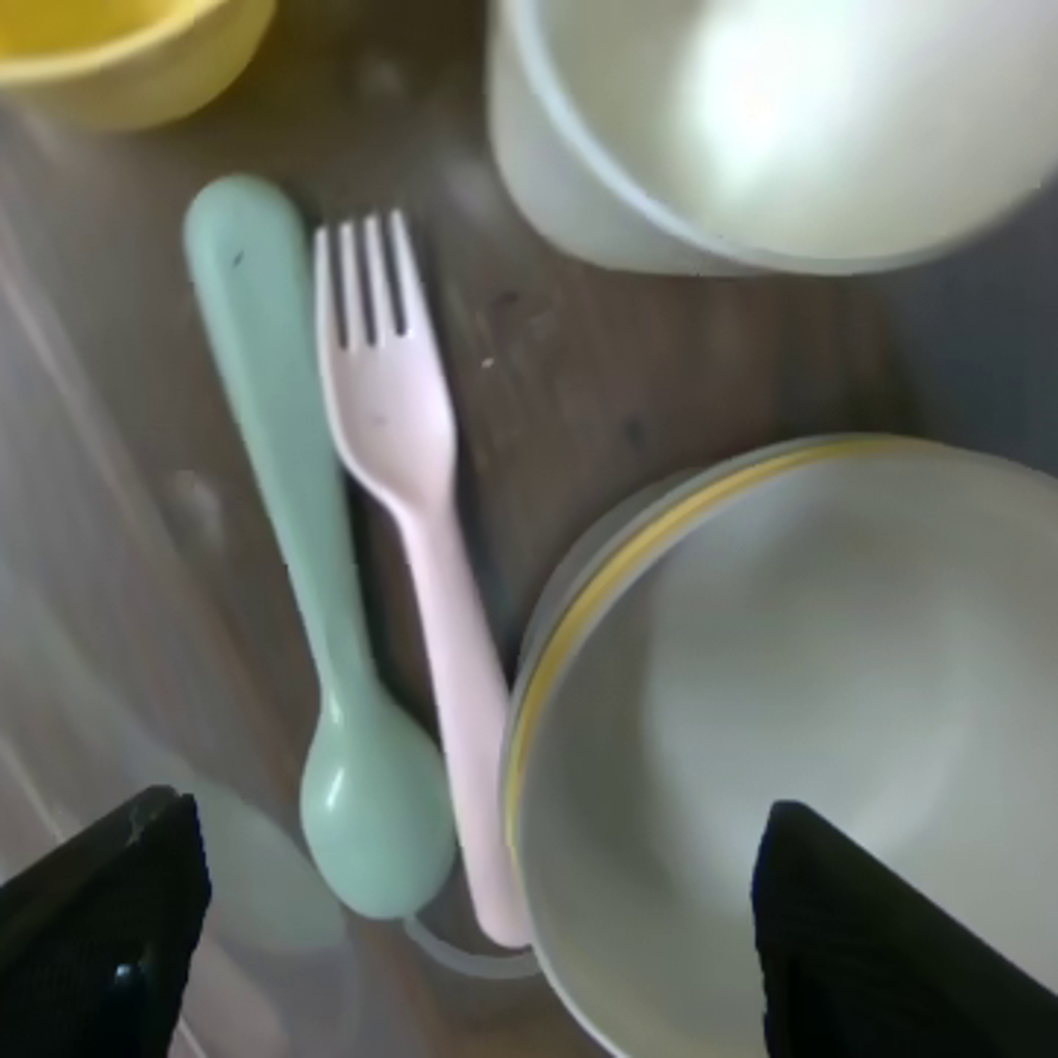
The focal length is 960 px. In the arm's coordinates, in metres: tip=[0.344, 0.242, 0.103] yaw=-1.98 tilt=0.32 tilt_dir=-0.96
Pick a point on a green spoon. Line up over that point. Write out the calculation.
Green spoon: at (318, 589)
Spot straight below the gripper: (380, 602)
Error right in the picture ≈ -0.013 m
Error up in the picture ≈ 0.005 m
Picture right, in the arm's axes = (cos(yaw), sin(yaw)) = (cos(-1.98), sin(-1.98)) = (-0.398, -0.917)
Picture up, in the arm's axes = (-sin(yaw), cos(yaw)) = (0.917, -0.398)
Move = error right × picture right + error up × picture up = -0.013 × (-0.398, -0.917) + 0.005 × (0.917, -0.398) = (0.010, 0.010) m
Goal = tip + move = (0.344, 0.242) + (0.010, 0.010) = (0.354, 0.252) m
Length of the move = √(0.010² + 0.010²) = 0.014 m
Lined up already (within 0.02 m)? 0.014 < 0.02, so yes
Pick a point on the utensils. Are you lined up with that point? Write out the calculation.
Utensils: at (468, 727)
Spot straight below the gripper: (380, 602)
Error right in the picture ≈ 0.018 m
Error up in the picture ≈ -0.024 m
Picture right, in the arm's axes = (cos(yaw), sin(yaw)) = (cos(-1.98), sin(-1.98)) = (-0.398, -0.917)
Picture up, in the arm's axes = (-sin(yaw), cos(yaw)) = (0.917, -0.398)
Move = error right × picture right + error up × picture up = 0.018 × (-0.398, -0.917) + (-0.024) × (0.917, -0.398) = (-0.029, -0.007) m
Goal = tip + move = (0.344, 0.242) + (-0.029, -0.007) = (0.315, 0.235) m
Length of the move = √((-0.029)² + (-0.007)²) = 0.030 m
Lined up (within 0.02 m)? 0.030 ≥ 0.02, so no
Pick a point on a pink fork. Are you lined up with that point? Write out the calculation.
Pink fork: at (415, 559)
Spot straight below the gripper: (380, 602)
Error right in the picture ≈ 0.007 m
Error up in the picture ≈ 0.011 m
Picture right, in the arm's axes = (cos(yaw), sin(yaw)) = (cos(-1.98), sin(-1.98)) = (-0.398, -0.917)
Picture up, in the arm's axes = (-sin(yaw), cos(yaw)) = (0.917, -0.398)
Move = error right × picture right + error up × picture up = 0.007 × (-0.398, -0.917) + 0.011 × (0.917, -0.398) = (0.007, -0.011) m
Goal = tip + move = (0.344, 0.242) + (0.007, -0.011) = (0.351, 0.231) m
Length of the move = √(0.007² + (-0.011)²) = 0.013 m
Lined up (within 0.02 m)? 0.013 < 0.02, so yes
